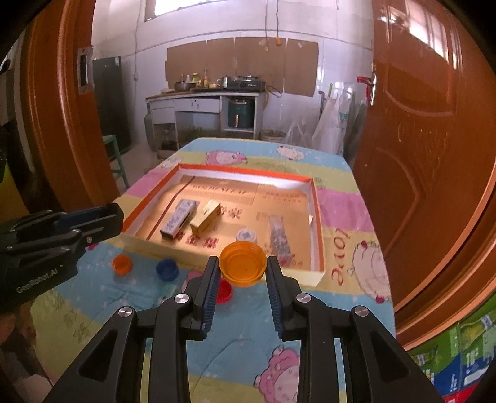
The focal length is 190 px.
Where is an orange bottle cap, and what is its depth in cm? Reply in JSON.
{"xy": [241, 260], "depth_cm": 12.2}
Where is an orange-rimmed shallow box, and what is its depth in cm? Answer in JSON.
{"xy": [250, 196], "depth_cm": 36.5}
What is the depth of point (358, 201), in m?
0.378
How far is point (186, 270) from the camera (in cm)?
23.9
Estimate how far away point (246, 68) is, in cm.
164.9
